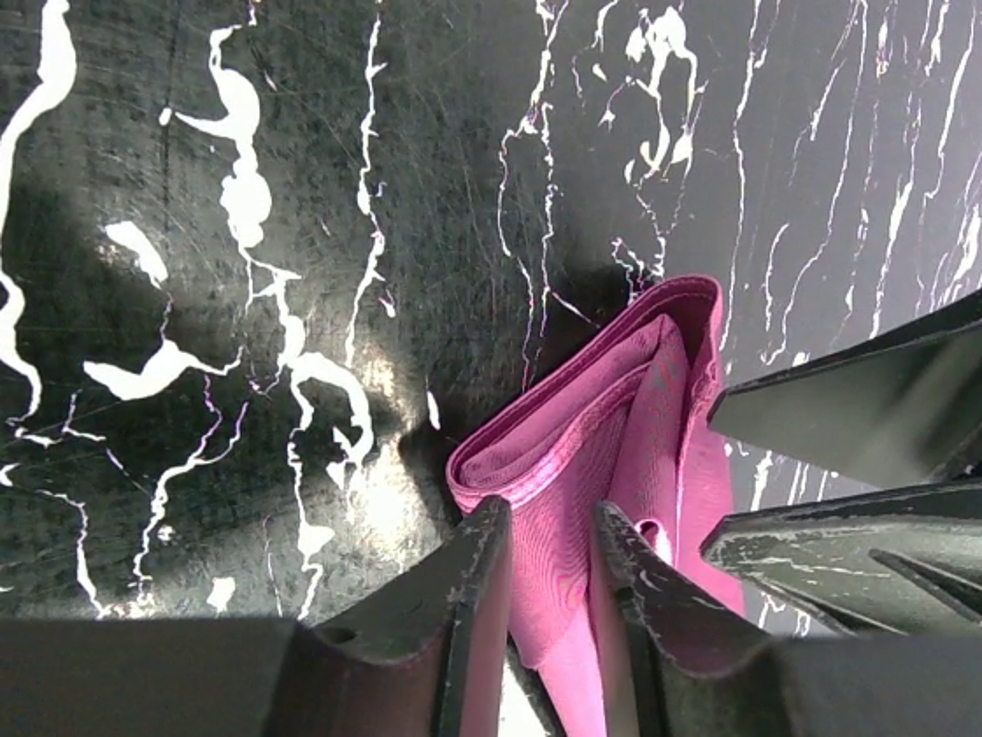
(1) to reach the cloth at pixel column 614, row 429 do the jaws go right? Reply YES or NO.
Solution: YES.
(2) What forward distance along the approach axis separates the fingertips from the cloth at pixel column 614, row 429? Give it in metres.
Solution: 0.035
